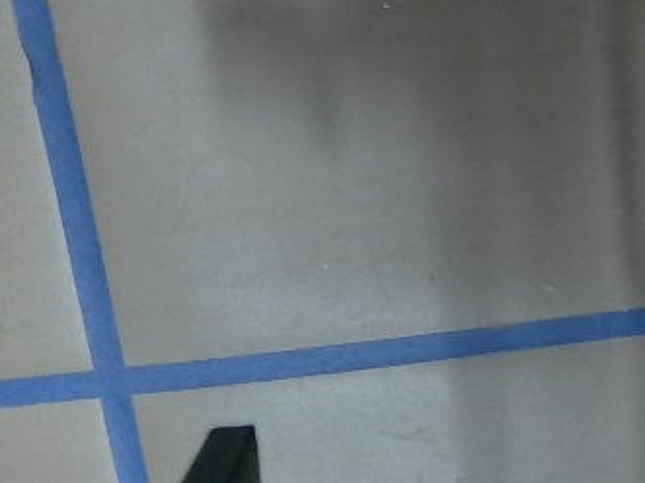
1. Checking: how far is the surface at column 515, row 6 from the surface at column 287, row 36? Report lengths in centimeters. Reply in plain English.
Roughly 6.9 cm in a straight line.
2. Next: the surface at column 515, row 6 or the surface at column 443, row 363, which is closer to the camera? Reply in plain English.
Going with the surface at column 515, row 6.
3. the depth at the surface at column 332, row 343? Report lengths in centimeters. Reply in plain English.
About 30.7 cm.
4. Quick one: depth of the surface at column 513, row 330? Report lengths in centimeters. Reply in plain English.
The surface at column 513, row 330 sits about 30.1 cm away.
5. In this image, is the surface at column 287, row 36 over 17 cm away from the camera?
Yep
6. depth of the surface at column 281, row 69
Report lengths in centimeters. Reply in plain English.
It's 27.5 cm away.
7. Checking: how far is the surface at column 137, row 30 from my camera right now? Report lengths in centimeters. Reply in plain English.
Looks like 27.3 cm.
